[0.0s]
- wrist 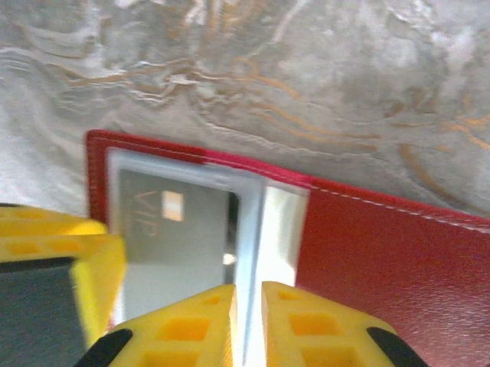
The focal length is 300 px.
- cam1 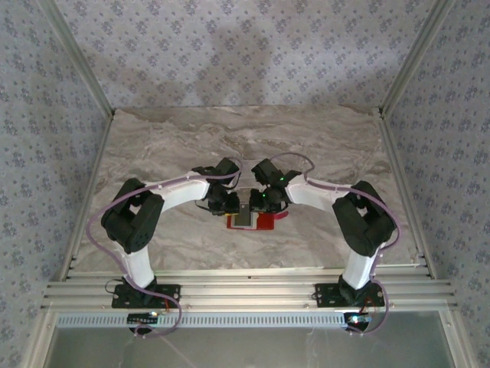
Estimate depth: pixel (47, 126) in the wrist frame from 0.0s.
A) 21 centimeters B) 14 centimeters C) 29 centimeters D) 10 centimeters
B)
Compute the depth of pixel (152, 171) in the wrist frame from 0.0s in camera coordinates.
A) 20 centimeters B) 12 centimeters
B)
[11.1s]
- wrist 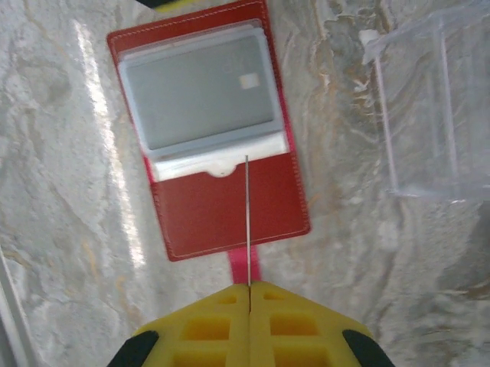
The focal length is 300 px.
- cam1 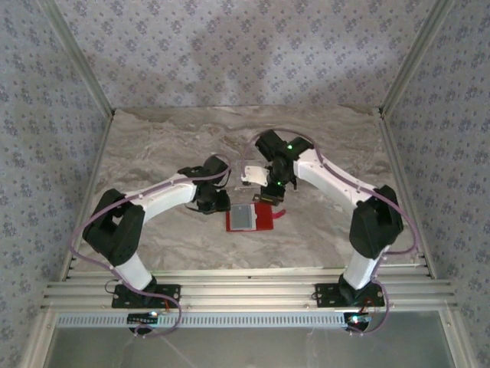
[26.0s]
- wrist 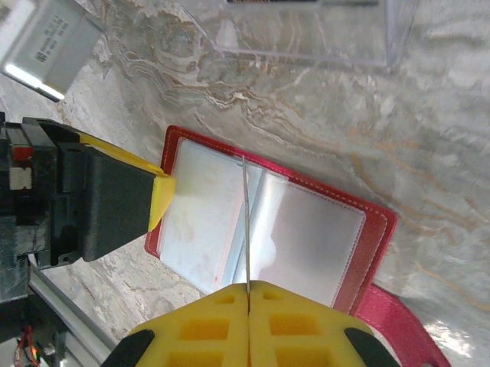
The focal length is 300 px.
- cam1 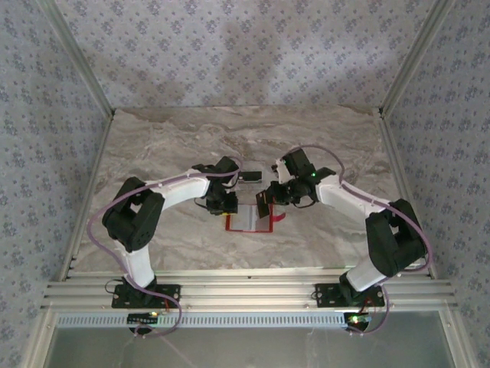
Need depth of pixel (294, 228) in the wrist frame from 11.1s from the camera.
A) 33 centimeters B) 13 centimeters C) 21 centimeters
C)
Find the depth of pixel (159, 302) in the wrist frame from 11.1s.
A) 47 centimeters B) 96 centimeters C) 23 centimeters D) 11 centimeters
C)
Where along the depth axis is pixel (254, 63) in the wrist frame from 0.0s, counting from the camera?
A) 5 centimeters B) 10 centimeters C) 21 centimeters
B)
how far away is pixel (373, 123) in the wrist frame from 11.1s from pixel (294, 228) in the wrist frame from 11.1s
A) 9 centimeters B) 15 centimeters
A)
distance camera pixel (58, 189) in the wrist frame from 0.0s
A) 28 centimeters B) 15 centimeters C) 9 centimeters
B)
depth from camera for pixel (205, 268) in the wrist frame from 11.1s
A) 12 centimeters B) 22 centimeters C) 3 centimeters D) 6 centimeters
B)
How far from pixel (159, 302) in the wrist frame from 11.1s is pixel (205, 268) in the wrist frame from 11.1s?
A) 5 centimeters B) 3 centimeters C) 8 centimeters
A)
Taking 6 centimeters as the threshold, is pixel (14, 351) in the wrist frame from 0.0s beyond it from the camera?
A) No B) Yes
B)
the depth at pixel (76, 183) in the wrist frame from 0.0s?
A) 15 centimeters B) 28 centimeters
A)
